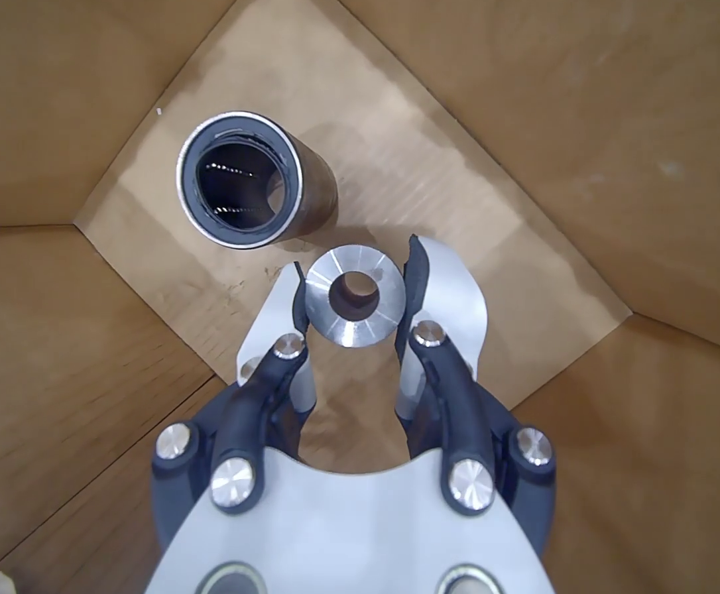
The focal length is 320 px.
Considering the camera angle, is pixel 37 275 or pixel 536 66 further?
pixel 37 275

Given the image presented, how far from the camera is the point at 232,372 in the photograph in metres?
0.211

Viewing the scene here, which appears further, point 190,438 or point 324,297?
point 324,297

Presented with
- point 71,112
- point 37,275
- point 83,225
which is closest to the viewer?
point 71,112

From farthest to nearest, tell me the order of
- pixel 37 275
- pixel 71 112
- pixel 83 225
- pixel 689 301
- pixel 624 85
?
1. pixel 83 225
2. pixel 37 275
3. pixel 71 112
4. pixel 689 301
5. pixel 624 85

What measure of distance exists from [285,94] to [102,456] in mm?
196

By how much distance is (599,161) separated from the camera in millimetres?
94

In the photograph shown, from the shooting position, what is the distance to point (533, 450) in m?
0.069

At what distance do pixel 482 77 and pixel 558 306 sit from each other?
131 millimetres

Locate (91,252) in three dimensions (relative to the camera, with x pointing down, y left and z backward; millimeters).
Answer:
(-29, 175, -199)

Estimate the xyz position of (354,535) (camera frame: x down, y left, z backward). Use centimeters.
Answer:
(3.9, 0.1, -5.4)

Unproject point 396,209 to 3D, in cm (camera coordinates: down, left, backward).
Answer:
(-5.0, -2.0, -17.4)

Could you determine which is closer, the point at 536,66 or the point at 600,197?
the point at 536,66

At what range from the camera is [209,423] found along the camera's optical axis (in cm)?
7.8

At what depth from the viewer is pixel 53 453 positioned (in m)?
0.122

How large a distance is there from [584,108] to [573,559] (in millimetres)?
152

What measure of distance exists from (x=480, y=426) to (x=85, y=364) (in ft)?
0.596

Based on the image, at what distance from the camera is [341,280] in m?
0.118

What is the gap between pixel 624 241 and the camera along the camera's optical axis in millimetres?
120

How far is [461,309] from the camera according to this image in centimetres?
8.3

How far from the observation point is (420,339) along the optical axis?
0.258 ft

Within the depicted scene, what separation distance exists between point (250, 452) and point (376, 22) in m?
0.184

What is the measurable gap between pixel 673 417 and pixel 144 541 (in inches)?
8.42
